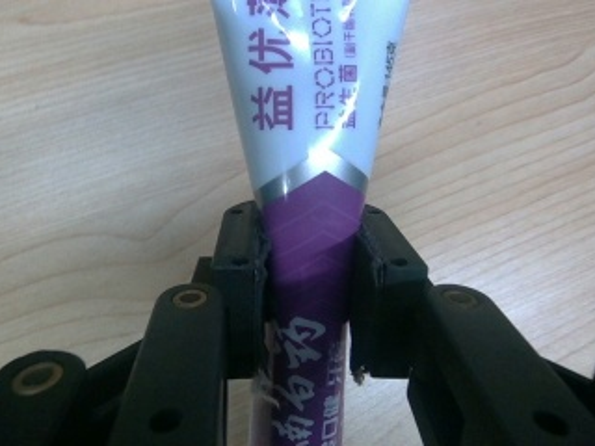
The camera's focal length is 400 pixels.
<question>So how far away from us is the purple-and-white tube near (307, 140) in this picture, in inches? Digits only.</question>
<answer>3.2</answer>
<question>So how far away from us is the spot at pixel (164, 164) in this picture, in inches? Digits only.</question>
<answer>6.5</answer>
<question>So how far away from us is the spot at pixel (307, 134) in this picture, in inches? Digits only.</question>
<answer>3.2</answer>
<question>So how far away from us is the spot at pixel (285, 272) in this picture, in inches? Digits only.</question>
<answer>3.5</answer>
